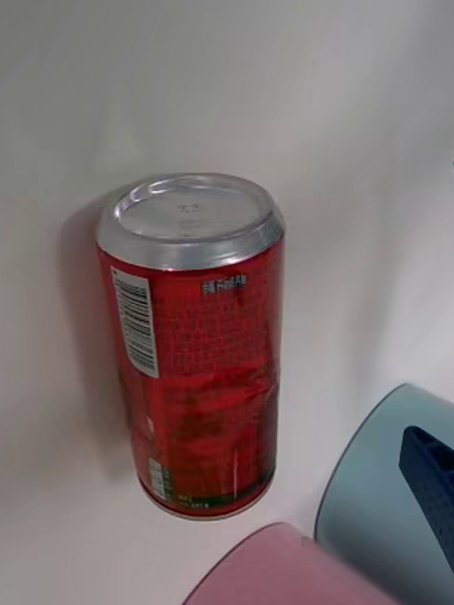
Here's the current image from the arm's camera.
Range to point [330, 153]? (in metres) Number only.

0.242

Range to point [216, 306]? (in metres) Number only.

0.140

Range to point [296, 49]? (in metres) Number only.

0.200

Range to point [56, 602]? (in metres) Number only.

0.218

